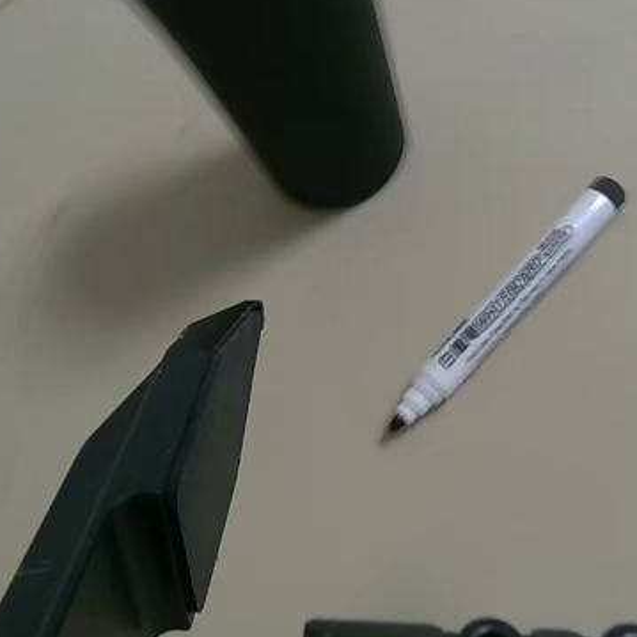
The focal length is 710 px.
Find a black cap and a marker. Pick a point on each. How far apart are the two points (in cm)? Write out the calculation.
Black cap: pixel (604, 183), depth ≈ 24.9 cm
Marker: pixel (481, 330), depth ≈ 22.9 cm
Offset in the image plane ≈ 6.9 cm
Depth offset = 24.9 - 22.9 = 2.0 cm
Total distance = √(offset in the image plane² + depth offset²) = √(6.9² + 2.0²) = 7.2 cm
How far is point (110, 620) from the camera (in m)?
0.074
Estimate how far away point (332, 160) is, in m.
0.256
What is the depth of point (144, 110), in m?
0.338
